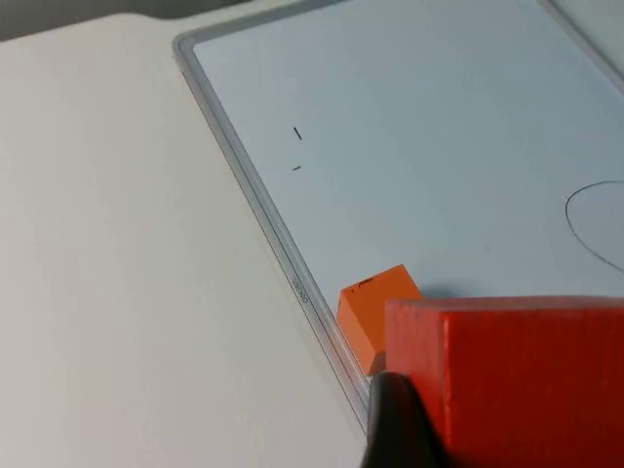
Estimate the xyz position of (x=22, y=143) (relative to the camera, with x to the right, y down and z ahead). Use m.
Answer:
(-0.247, -0.086, 0.511)

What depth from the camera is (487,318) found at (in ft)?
0.333

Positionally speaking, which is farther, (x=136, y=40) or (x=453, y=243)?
(x=136, y=40)

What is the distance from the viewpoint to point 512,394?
0.101m

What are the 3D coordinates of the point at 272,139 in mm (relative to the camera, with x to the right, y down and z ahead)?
(-38, -93, 527)

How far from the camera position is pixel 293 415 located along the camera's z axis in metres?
0.412

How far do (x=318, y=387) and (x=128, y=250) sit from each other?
182 millimetres

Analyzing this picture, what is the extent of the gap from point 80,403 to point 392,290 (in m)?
0.224

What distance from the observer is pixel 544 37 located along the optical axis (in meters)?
0.619

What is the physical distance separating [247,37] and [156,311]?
0.967ft

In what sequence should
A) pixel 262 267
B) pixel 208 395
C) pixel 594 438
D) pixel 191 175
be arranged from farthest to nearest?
pixel 191 175, pixel 262 267, pixel 208 395, pixel 594 438

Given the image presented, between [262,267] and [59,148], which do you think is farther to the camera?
[59,148]

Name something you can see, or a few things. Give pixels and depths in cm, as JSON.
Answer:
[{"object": "red cube", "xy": [516, 380], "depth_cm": 10.1}]

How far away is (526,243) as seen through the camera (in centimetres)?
49.2

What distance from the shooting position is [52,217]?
1.567 feet

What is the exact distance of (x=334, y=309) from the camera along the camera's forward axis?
450mm

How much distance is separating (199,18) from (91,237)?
26.3 cm

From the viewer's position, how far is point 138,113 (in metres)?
0.538
